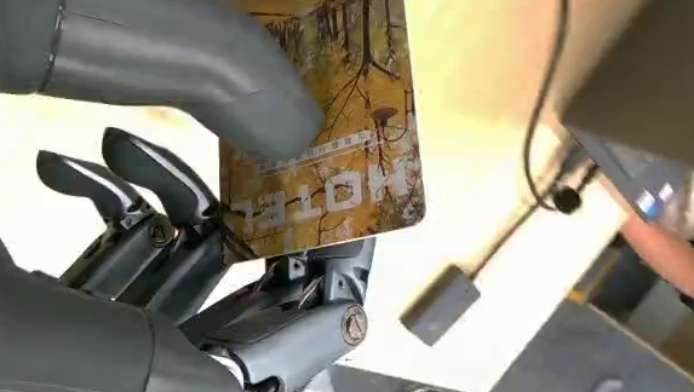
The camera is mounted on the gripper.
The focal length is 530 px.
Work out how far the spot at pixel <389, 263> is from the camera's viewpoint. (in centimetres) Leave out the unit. 42.6
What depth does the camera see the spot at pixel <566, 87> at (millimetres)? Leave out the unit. 435
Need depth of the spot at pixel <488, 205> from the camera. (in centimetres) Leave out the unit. 45.8
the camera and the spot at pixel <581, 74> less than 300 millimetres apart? No
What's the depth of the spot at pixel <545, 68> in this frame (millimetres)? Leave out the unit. 413
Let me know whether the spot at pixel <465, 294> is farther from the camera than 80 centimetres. No
